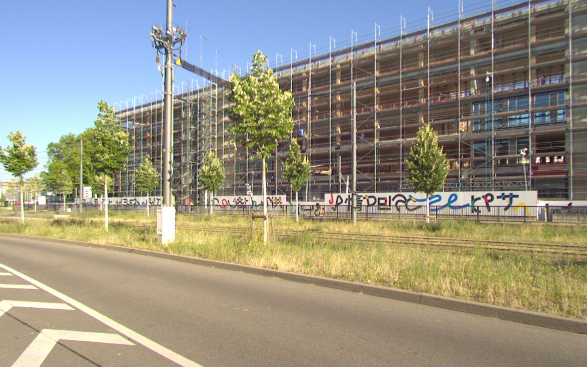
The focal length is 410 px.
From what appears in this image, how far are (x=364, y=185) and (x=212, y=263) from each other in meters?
41.9

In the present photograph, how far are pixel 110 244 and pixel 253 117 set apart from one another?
21.1 ft

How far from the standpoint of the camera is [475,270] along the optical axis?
7936 mm

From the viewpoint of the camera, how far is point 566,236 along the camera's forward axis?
56.6 feet

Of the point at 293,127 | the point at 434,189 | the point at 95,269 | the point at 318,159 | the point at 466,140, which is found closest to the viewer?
the point at 95,269

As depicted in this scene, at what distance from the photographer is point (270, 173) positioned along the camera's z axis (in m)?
57.4

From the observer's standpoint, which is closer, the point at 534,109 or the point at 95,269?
the point at 95,269

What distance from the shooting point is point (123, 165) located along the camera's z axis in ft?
61.5

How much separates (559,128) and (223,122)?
45307mm

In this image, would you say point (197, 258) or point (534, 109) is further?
point (534, 109)

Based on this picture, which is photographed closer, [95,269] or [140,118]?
[95,269]

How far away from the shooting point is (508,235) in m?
19.2

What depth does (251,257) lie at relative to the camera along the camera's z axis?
10059 mm

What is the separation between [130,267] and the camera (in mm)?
9272

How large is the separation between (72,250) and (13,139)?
1581 cm

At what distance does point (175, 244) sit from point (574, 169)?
38.4 meters

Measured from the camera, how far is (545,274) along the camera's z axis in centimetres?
793

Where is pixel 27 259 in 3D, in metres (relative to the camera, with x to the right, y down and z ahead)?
(-7.47, 2.06, 11.05)

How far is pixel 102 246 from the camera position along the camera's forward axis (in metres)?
13.1

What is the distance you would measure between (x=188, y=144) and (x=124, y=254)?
55732 millimetres

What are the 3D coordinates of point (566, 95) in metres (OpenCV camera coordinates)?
(24.91, -7.81, 38.22)

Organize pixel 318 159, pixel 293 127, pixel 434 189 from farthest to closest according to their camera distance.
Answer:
1. pixel 318 159
2. pixel 434 189
3. pixel 293 127

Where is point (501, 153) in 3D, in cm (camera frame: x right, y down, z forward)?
(2079, -291, 4141)
